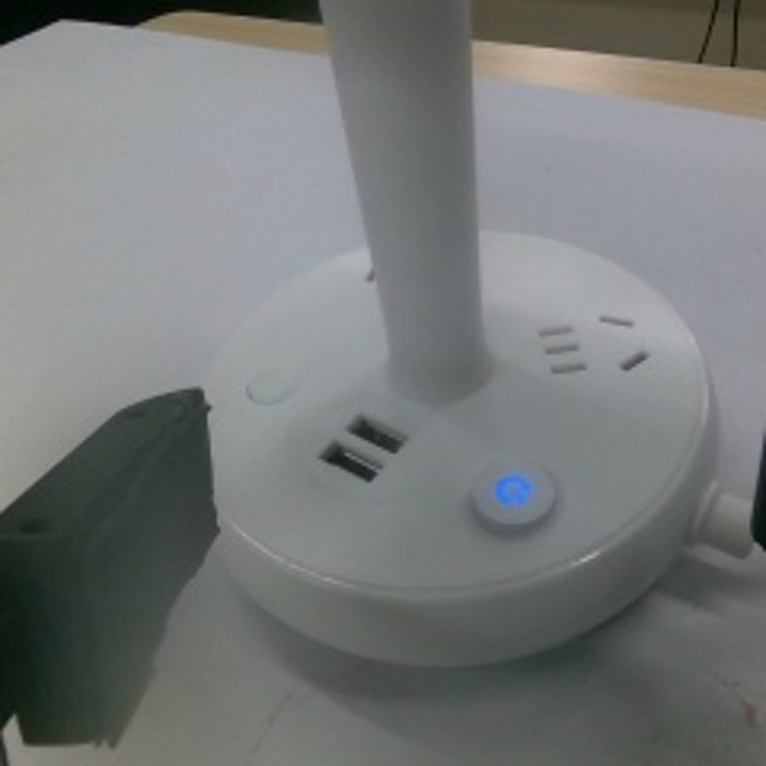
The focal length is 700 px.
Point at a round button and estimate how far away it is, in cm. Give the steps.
Location: (512, 486)
Opposite edges: (473, 497), (553, 497)
Size in the image = 553 - 473 = 80 px
True size ≈ 1.4 cm
Depth = focal length * true size / size in the image = 700 * 1.4 / 80 = 12.2 cm
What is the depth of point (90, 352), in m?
0.223
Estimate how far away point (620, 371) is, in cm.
14.6
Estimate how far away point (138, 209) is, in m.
0.289
